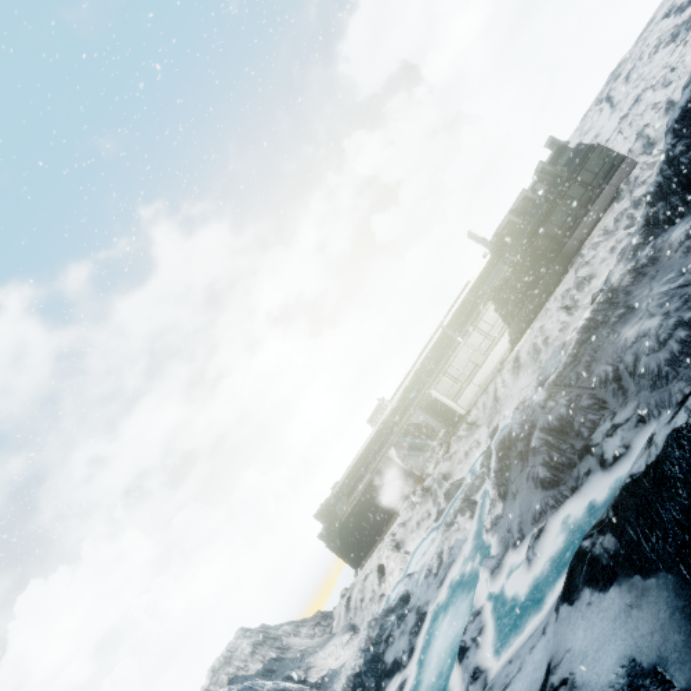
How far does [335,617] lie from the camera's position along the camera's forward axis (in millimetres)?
29133

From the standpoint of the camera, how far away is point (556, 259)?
91.1 feet

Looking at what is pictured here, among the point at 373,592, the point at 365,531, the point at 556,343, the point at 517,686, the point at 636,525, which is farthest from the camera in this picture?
the point at 365,531

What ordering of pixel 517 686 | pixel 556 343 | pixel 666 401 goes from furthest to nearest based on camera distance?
pixel 556 343, pixel 666 401, pixel 517 686

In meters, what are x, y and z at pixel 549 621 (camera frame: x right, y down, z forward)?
(3.91, 5.27, 8.87)

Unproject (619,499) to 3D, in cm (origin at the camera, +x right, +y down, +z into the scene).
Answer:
(463, 258, 776)

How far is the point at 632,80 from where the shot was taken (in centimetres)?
4035

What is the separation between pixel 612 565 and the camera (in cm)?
752

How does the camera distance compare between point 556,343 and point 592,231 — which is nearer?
point 556,343

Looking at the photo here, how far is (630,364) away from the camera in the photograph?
38.1ft

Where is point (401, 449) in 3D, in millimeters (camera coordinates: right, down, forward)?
(5167, 9539, 41475)

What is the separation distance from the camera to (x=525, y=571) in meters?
11.6

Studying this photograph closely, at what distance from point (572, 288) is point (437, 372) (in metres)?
10.2

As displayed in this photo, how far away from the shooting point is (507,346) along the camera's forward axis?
94.8 ft

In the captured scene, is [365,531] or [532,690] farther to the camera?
[365,531]

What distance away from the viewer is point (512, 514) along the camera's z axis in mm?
13945

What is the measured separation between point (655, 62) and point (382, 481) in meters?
40.7

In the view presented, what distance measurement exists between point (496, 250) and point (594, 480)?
74.9 feet

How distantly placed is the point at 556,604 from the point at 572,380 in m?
6.54

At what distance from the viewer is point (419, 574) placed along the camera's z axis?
20578 millimetres

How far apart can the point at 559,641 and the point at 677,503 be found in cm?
329

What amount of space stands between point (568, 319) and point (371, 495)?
1793cm

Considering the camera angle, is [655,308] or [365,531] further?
[365,531]
